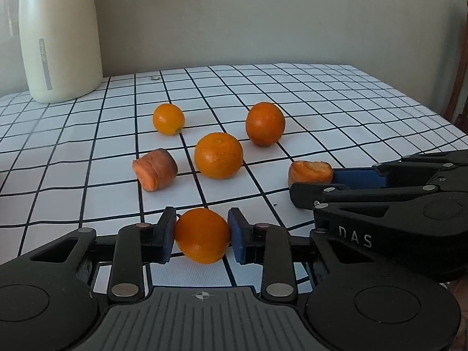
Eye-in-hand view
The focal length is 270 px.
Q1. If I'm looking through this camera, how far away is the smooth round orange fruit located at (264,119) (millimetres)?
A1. 242 millimetres

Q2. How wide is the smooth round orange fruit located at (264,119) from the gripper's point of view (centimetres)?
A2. 4.1 centimetres

